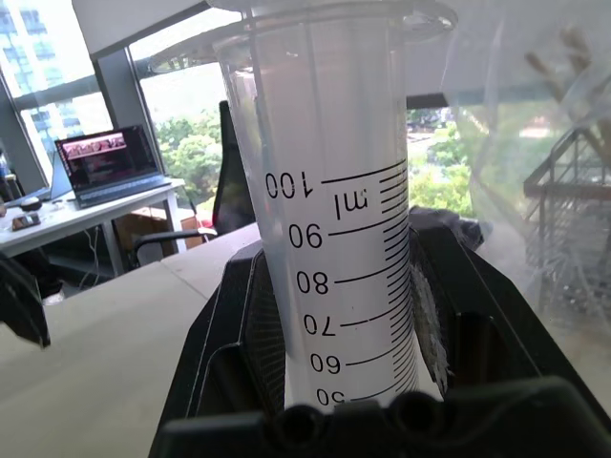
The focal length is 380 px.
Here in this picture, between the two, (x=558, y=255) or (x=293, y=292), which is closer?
(x=293, y=292)

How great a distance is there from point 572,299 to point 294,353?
26.5cm

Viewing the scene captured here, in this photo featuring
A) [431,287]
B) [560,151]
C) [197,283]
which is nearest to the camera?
[431,287]

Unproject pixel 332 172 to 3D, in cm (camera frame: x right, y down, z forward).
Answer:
(0.6, -1.0, 6.8)

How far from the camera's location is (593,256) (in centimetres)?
25.1

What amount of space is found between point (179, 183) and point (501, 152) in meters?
0.96

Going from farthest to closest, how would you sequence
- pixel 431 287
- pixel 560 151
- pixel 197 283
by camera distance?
pixel 197 283 > pixel 560 151 > pixel 431 287

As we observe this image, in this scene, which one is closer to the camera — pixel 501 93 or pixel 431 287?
pixel 431 287

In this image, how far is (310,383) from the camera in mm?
90

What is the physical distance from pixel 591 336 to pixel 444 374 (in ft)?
0.94

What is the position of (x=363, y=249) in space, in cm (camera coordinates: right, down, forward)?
(1.2, 0.4, 7.4)

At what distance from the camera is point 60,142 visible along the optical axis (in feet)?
3.52

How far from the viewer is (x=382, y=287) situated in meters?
0.08

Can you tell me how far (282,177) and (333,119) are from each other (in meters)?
0.01

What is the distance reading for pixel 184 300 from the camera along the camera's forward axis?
1.519 feet

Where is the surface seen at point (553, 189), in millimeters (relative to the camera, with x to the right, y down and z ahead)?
(168, -26, 249)

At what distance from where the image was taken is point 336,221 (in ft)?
0.23

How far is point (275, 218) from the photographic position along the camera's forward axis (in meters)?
0.07

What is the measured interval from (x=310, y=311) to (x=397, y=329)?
0.02 m

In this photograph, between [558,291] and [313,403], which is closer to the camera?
[313,403]

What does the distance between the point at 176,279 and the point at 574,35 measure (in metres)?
0.49

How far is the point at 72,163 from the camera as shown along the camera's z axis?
3.555 feet

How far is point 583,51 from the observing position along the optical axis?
244 mm
